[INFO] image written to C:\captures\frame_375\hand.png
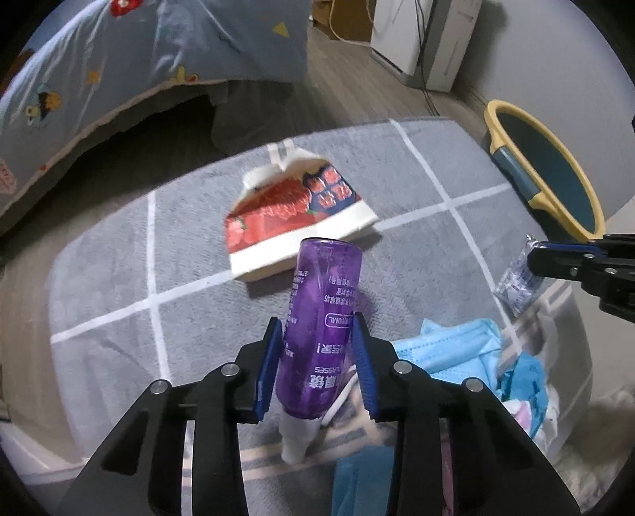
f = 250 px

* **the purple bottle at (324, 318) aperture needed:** 2.8 cm
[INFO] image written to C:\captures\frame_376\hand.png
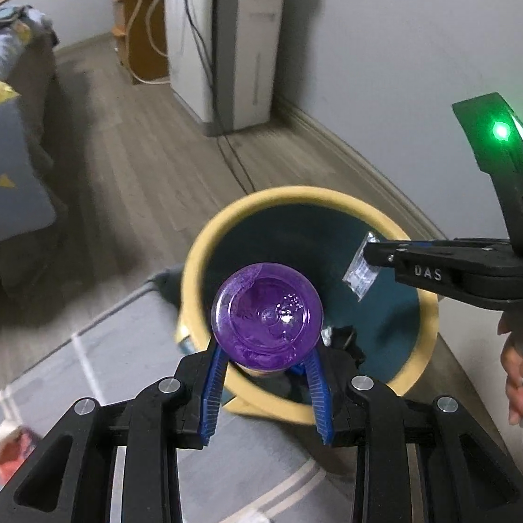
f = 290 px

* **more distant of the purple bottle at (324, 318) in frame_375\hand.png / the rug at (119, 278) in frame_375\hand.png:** The rug
